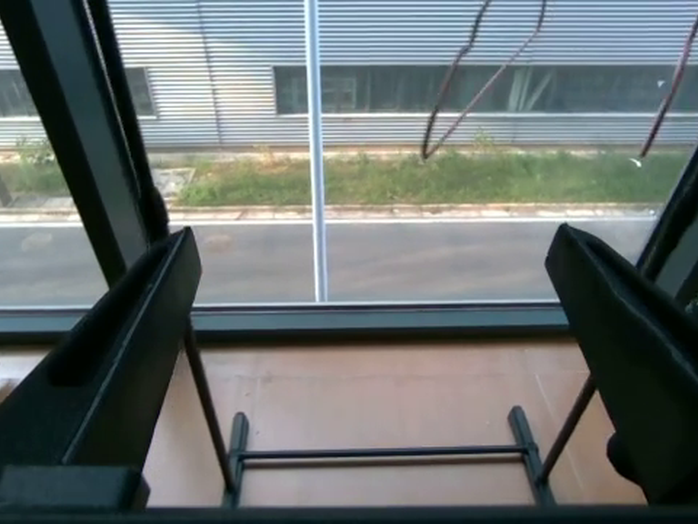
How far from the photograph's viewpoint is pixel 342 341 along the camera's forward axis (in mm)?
1550

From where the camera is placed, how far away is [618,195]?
1409 millimetres

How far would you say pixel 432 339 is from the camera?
1.561 m

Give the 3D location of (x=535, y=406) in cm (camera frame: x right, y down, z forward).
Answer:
(53.5, 41.6, 136.0)

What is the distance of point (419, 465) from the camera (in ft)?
3.995

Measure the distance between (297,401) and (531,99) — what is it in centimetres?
102.8

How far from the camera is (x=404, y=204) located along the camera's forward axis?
4.593ft

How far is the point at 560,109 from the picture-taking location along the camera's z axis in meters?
1.217

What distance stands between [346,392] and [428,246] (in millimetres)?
516

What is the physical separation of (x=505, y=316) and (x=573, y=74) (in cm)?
78.2

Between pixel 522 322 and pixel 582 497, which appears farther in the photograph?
pixel 522 322

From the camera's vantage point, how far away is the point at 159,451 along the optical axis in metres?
1.243

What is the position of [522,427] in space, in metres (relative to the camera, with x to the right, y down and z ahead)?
(0.467, 0.444, 1.274)

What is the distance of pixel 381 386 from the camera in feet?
4.619

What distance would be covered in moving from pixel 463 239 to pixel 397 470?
711 millimetres

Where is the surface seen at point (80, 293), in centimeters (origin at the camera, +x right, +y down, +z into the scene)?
(-90.8, 10.6, 158.1)

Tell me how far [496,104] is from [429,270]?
1.895 ft

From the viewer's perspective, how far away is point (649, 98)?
1.203 metres

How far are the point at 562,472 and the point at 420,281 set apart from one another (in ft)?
2.254
